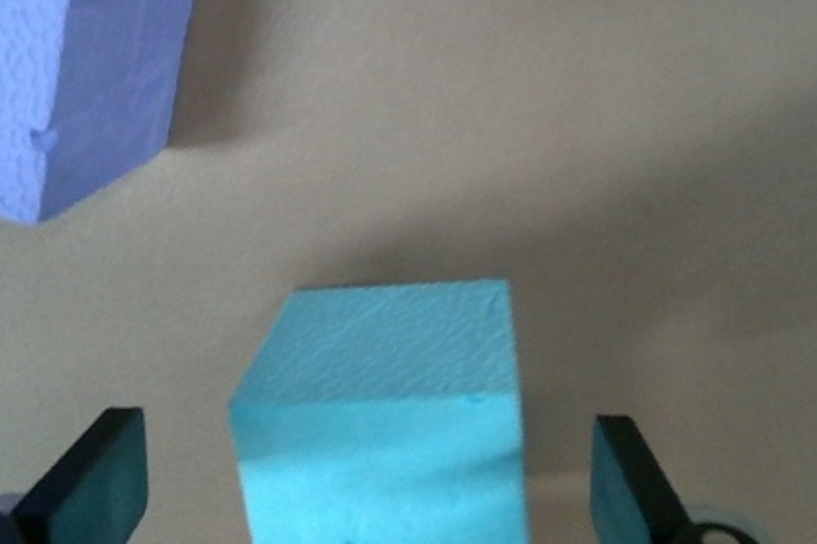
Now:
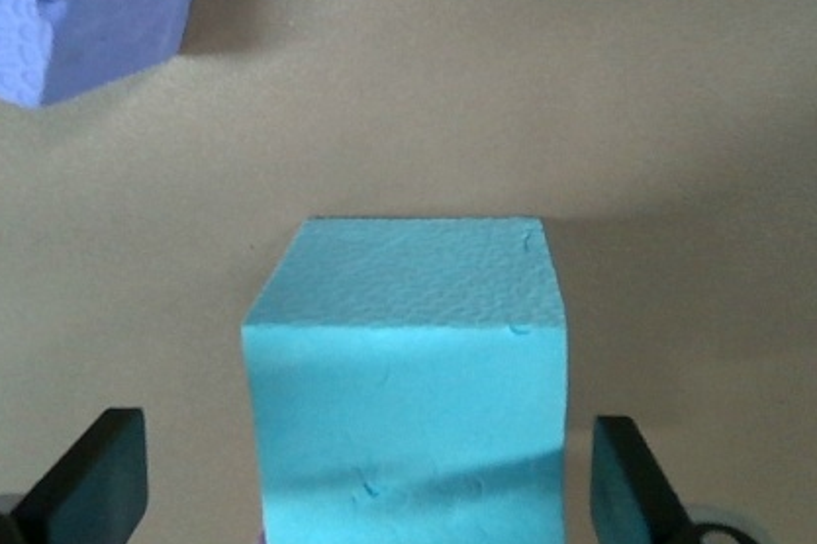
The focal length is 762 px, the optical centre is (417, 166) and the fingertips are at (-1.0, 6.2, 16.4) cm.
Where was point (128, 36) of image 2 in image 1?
[116, 145]
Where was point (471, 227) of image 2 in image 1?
[441, 293]
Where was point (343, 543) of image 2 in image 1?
out of view
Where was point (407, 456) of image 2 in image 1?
[383, 515]
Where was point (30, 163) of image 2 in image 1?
[38, 251]
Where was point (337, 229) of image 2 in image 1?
[320, 301]
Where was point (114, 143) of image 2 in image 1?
[113, 231]
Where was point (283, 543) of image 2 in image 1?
out of view
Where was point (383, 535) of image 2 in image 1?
out of view
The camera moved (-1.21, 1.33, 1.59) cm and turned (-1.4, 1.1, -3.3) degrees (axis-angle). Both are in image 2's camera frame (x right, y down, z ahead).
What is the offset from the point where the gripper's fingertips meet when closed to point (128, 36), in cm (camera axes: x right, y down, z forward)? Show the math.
Same point in image 1: (116, 145)
Lens distortion: small
Corrected for the turn = (116, 145) rotated by (1.4, -1.1, 3.3) degrees = (101, 108)
Parallax in y = 108 − 36 = 72 px
Pixels from centre = 108 − 166 = -58 px
Depth = (focal length × move down − pixels from centre × move ahead) / parallax = (762 × 1.33 − (-58) × 1.59) / 72 = (1013.46 − (-92.22)) / 72 = 1105.68 / 72 = 15.4 cm
Right of the camera = (x − centre x) × depth / focal length = (128 − 417) × 15.4 / 762 = -5.8 cm
Down from the camera = (y − centre y) × depth / focal length = (36 − 166) × 15.4 / 762 = -2.6 cm
Offset = (right, down, depth) − fingertips = (-5.8, -2.6, 15.4) − (-1.0, 6.2, 16.4) = (-4.8, -8.8, -1.0) cm
Would the fingertips close on that exact spot? no
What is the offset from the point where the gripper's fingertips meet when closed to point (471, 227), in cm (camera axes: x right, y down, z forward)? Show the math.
Same point in image 1: (441, 293)
Lens distortion: small
Corrected for the turn = (441, 293) rotated by (1.4, -1.1, 3.3) degrees = (420, 275)
Parallax in x = 420 − 471 = -51 px
Pixels from centre = 420 − 417 = 3 px
Depth = (focal length × move right − pixels from centre × move ahead) / parallax = (762 × (-1.21) − 3 × 1.59) / (-51) = (-922.02 − 4.77) / (-51) = -926.79 / (-51) = 18.2 cm
Right of the camera = (x − centre x) × depth / focal length = (471 − 417) × 18.2 / 762 = 1.3 cm
Down from the camera = (y − centre y) × depth / focal length = (227 − 166) × 18.2 / 762 = 1.5 cm
Offset = (right, down, depth) − fingertips = (1.3, 1.5, 18.2) − (-1.0, 6.2, 16.4) = (2.3, -4.7, 1.8) cm
Would the fingertips close on that exact spot? no
